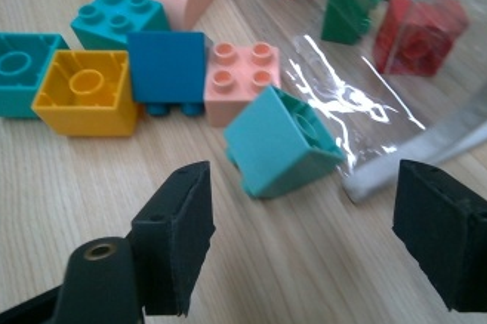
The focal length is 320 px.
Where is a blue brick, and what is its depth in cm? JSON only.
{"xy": [5, 68], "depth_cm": 13.4}
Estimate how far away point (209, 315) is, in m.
0.111
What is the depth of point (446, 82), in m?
0.167
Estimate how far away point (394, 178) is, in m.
0.124
